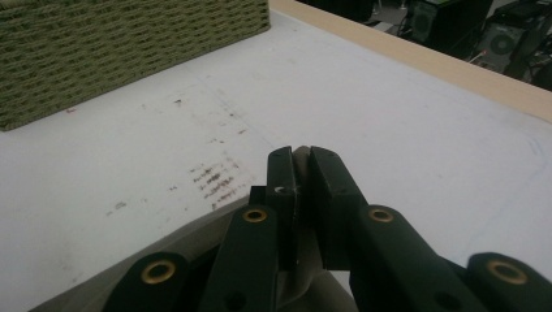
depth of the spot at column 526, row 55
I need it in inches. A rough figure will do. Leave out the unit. 46
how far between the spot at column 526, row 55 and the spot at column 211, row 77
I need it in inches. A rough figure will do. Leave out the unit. 56
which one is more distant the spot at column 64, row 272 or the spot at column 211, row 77 spot at column 211, row 77
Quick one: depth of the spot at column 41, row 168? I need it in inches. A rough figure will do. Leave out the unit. 11
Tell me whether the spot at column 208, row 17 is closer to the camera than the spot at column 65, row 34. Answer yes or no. no
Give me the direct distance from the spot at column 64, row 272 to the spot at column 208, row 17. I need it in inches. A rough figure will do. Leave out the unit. 13
